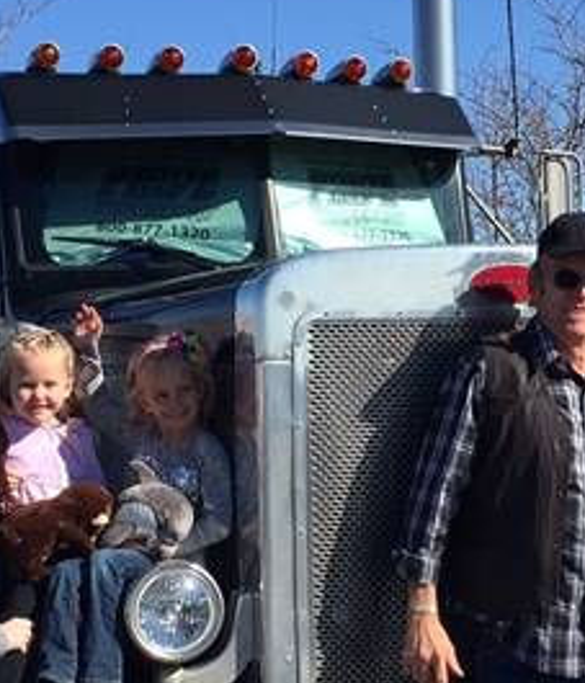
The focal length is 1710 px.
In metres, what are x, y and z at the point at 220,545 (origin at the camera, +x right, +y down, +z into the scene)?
(-0.18, 0.50, 4.17)

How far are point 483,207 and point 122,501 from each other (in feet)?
9.70

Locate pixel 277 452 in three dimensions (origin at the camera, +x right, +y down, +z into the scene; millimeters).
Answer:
(-36, 261, 4037)

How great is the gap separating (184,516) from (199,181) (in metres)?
2.07

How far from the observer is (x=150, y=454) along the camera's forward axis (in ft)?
13.8

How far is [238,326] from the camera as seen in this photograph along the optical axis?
409cm

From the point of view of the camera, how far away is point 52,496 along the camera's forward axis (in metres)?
4.18

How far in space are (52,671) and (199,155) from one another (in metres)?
2.55

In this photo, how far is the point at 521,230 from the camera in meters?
10.7

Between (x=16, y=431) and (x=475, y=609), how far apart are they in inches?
49.9

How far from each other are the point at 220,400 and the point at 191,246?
1.60 m

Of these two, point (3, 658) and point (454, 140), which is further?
point (454, 140)

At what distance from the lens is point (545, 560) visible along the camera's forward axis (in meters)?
3.84

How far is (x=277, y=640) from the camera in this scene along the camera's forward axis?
4022 mm

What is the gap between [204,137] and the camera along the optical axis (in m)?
5.89

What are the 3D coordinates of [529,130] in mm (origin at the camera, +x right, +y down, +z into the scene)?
(1844, -1640, 13378)

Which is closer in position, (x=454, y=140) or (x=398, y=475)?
(x=398, y=475)

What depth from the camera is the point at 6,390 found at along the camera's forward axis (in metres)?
4.41

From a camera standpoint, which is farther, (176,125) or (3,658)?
(176,125)

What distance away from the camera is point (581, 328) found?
157 inches

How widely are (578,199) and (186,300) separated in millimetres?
2688
